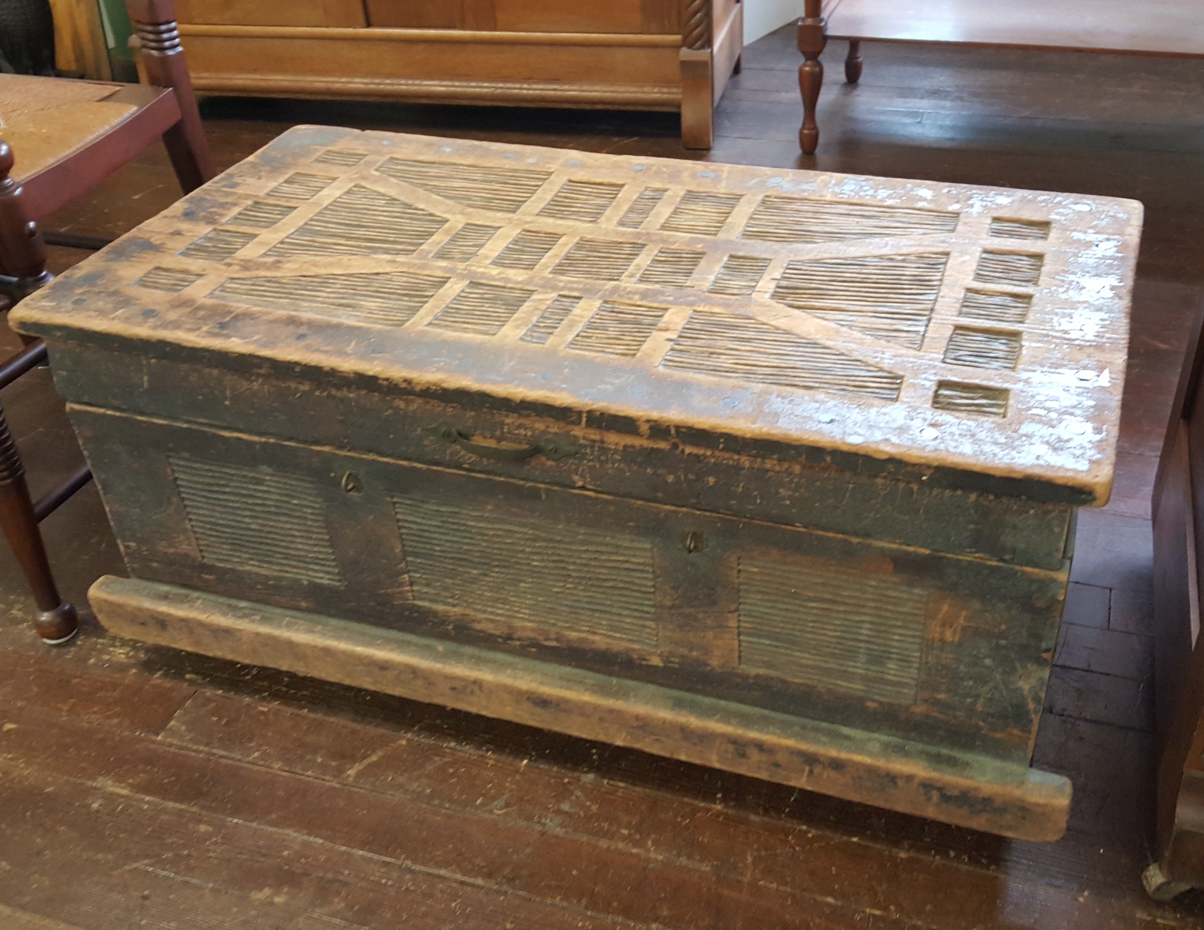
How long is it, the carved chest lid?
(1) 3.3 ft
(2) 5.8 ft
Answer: (1) 3.3 ft
